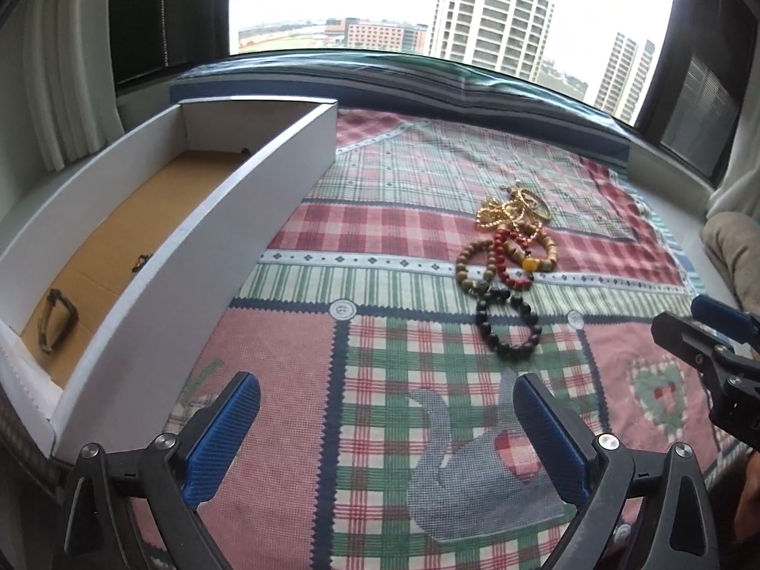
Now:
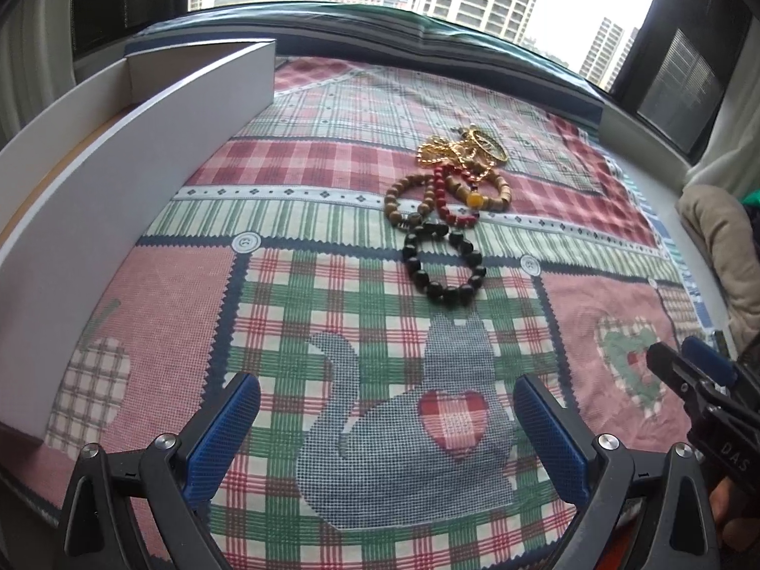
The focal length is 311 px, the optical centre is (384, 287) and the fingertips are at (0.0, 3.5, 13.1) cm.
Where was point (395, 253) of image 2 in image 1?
[469, 318]
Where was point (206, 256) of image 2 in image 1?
[307, 322]
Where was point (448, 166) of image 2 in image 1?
[505, 232]
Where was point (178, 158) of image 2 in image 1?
[262, 223]
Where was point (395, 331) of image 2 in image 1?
[475, 385]
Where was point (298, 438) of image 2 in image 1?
[406, 474]
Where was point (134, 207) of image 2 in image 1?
[227, 270]
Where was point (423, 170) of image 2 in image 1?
[483, 234]
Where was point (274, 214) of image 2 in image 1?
[363, 283]
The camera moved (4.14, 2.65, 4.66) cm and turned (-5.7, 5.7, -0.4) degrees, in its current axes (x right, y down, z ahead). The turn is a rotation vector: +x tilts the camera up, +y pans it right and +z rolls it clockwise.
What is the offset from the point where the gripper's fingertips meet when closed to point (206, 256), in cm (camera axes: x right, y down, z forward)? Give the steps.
Match in image 1: (307, 322)
Lens distortion: too large to triangulate
Depth by eye ≈ 20.3 cm
Right of the camera ≈ -13.2 cm
Down from the camera ≈ -2.4 cm
Offset = (right, down, depth) - fingertips = (-13.2, -2.4, 20.3) - (0.0, 3.5, 13.1) = (-13.2, -5.9, 7.2) cm
Between the fingers? no
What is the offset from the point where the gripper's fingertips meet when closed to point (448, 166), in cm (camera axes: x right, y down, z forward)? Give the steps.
Match in image 1: (505, 232)
Lens distortion: too large to triangulate
Depth by eye ≈ 29.7 cm
Right of the camera ≈ 6.6 cm
Down from the camera ≈ -12.5 cm
Offset = (right, down, depth) - fingertips = (6.6, -12.5, 29.7) - (0.0, 3.5, 13.1) = (6.6, -16.0, 16.6) cm
Between the fingers? no
